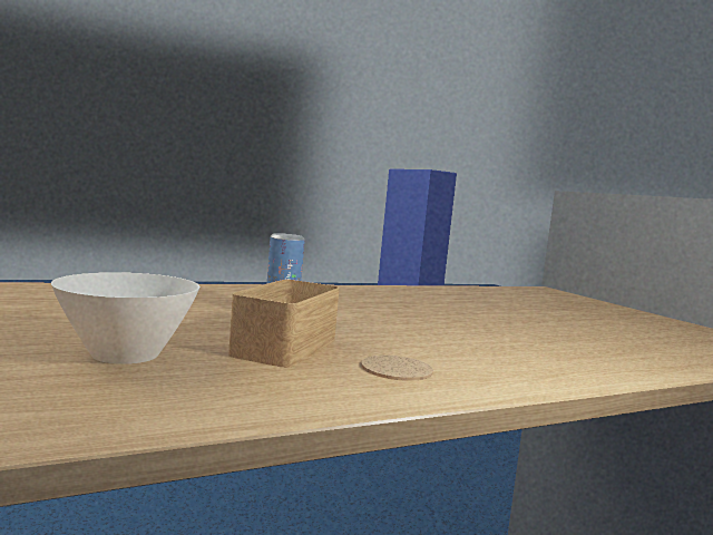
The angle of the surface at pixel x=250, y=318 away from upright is 0 deg.
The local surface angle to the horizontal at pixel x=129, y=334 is 61 deg.
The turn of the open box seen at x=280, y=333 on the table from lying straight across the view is 72 deg.
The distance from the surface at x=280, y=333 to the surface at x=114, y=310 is 7 inches.
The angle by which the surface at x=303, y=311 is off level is 90 deg.
